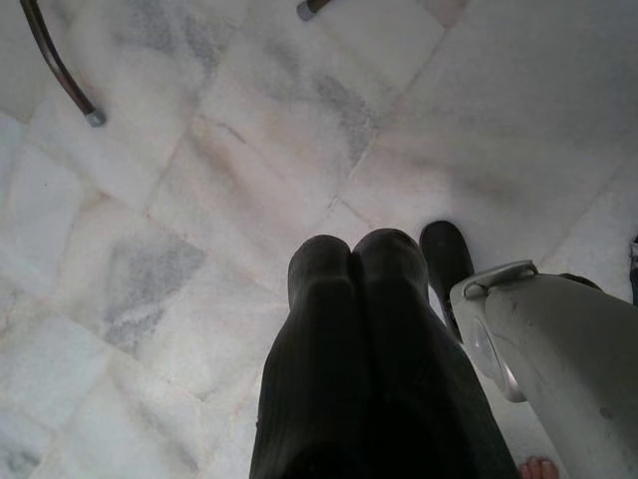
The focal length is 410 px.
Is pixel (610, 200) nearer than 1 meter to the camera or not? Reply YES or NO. YES
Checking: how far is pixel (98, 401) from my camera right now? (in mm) About 709 millimeters.
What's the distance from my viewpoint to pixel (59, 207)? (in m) Maybe 0.680 meters.
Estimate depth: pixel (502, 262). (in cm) Approximately 58.1 centimeters.
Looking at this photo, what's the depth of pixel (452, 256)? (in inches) About 21.9 inches from the camera.
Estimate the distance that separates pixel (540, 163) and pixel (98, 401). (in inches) I'd say 31.9 inches.
